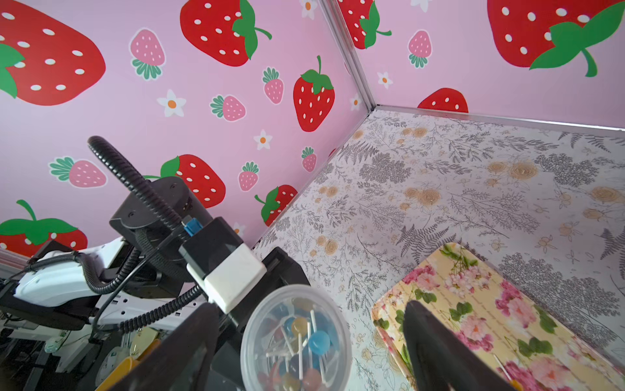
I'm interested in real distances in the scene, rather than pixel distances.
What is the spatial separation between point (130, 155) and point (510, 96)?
0.929 metres

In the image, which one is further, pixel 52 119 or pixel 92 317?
pixel 52 119

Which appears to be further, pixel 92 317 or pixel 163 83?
pixel 163 83

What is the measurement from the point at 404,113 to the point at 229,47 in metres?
0.568

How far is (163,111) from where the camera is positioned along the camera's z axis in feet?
1.845

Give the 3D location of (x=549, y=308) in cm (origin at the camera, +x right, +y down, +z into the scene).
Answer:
(35.1, 15.8, 31.8)

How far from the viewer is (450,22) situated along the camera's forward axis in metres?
0.488

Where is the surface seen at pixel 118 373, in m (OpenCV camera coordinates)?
(-0.592, 0.526, 0.677)

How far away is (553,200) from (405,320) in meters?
0.488

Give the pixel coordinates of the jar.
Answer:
(294,339)

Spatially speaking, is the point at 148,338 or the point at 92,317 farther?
the point at 148,338

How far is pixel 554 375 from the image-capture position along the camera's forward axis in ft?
0.921

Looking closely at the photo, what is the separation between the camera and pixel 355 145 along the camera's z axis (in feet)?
2.558

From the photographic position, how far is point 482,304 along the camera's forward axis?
35.5 cm

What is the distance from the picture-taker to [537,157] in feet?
1.437

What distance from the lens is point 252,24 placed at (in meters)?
0.597

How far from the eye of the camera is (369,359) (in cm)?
40.0

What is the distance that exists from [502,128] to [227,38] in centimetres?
71.6
